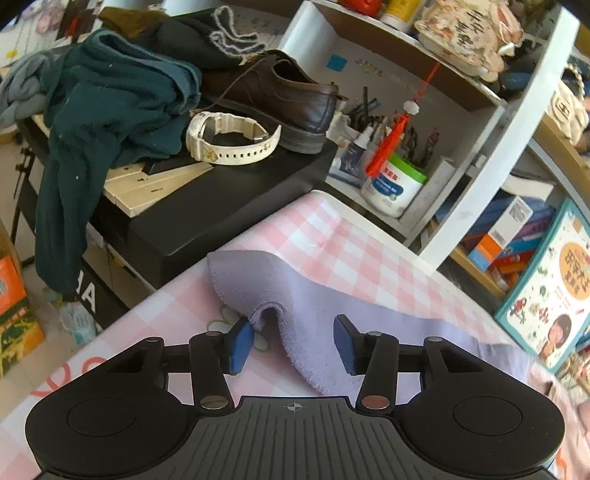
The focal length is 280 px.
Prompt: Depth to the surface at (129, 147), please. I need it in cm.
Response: 19.8

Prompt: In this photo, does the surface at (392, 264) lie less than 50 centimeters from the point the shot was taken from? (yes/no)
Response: yes

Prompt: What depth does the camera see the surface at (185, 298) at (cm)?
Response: 16.0

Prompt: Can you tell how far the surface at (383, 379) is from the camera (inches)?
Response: 2.7

